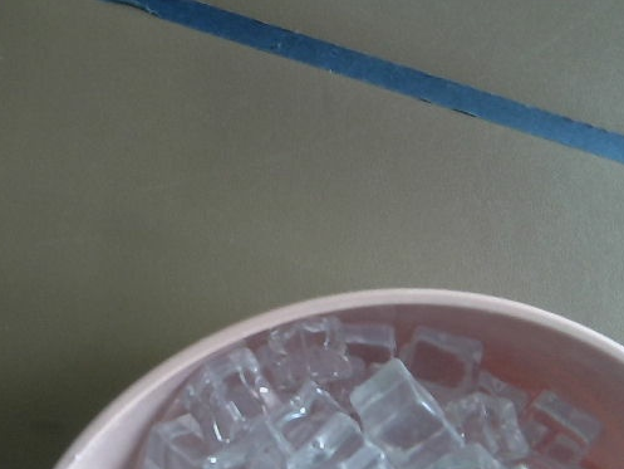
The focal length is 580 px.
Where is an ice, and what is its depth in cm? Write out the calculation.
Pixel: (402, 418)
Endpoints: (369, 380), (435, 459)
Apparent size = √((435 - 369)² + (459 - 380)²) = 103 px
Real size ≈ 2.9 cm
Distance from the camera = focal length × real size / apparent size = 580 × 2.9 / 103 = 16.3 cm
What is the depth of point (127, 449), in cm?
18.4
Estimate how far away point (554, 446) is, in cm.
18.9
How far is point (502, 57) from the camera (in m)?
0.225
